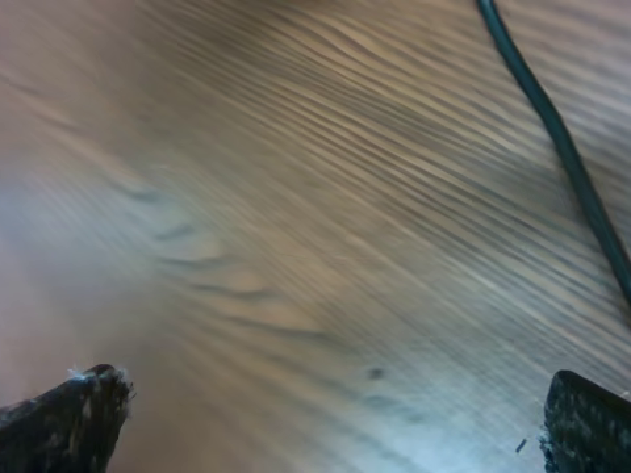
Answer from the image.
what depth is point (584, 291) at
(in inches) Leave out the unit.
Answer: 4.9
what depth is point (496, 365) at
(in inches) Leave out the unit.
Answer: 5.5
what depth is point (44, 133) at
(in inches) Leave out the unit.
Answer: 12.7
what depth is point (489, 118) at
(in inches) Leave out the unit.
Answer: 5.5
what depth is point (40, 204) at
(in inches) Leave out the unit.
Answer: 12.8
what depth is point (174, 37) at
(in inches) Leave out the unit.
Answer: 9.3
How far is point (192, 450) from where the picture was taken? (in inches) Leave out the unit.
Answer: 9.0
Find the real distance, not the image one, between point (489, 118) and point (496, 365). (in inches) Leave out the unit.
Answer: 3.3
